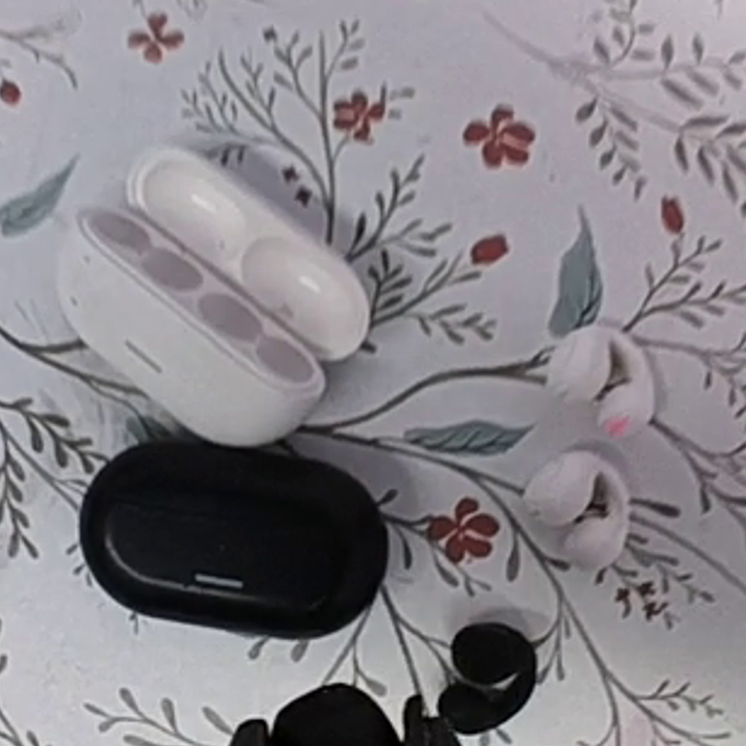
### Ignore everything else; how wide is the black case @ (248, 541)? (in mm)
37

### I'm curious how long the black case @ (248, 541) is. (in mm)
65

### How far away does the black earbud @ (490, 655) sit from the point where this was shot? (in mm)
172

